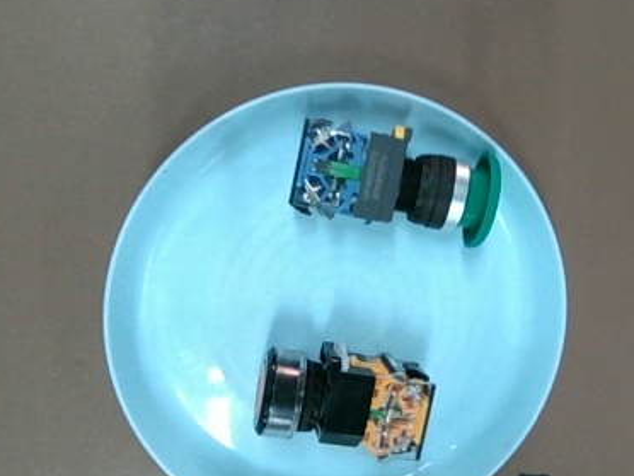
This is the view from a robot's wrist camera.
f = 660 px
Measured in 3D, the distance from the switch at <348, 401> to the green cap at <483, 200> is 9.3 cm.
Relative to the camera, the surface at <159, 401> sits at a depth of 27.2 cm.
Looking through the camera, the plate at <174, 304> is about 27.3 cm away.
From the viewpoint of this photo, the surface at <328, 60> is 27.1 cm away.
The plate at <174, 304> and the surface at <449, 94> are 14.3 cm apart.
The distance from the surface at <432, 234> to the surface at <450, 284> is 2.3 cm.
